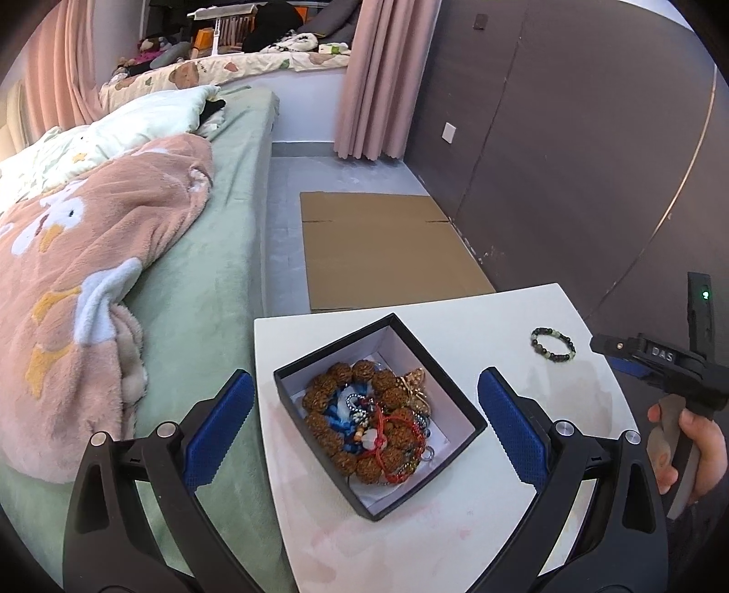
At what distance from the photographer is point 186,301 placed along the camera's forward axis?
0.26 metres

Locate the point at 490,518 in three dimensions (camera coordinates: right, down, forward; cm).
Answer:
(10.9, 19.6, 16.5)

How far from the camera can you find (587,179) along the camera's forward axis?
1.833 feet

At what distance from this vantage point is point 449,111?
112.9 cm

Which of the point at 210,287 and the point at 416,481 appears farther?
the point at 210,287

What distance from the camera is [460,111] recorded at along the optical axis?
3.440ft

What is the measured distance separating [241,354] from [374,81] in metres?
1.46

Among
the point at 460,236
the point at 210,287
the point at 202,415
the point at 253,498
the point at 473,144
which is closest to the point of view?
the point at 202,415

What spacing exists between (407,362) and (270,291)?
28.23 inches

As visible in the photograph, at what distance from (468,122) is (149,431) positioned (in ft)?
4.54

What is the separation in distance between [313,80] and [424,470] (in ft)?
5.50

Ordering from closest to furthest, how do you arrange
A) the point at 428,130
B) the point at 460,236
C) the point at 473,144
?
the point at 473,144 → the point at 460,236 → the point at 428,130

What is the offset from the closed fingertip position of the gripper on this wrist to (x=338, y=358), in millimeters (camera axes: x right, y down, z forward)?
(-20, 16, 83)

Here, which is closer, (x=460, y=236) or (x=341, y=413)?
(x=341, y=413)

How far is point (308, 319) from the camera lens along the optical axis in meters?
0.27

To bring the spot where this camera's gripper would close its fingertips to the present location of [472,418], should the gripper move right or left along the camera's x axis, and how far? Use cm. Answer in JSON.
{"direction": "right", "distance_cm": 7.9}

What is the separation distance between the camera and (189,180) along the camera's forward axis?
0.37 meters

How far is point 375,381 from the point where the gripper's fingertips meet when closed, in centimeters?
9.3

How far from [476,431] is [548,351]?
18.9cm

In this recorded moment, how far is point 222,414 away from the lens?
0.08m

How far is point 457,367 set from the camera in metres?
0.27

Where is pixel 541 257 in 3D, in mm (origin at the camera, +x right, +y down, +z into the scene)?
(578, -115, 782)

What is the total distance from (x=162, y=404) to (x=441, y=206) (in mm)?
1398

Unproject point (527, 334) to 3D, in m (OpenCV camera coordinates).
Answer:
(0.205, 0.053, 0.307)

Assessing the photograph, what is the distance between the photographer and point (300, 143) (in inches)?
58.09

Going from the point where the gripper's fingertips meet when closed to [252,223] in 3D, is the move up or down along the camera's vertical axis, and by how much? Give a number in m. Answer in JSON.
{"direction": "up", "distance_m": 0.141}
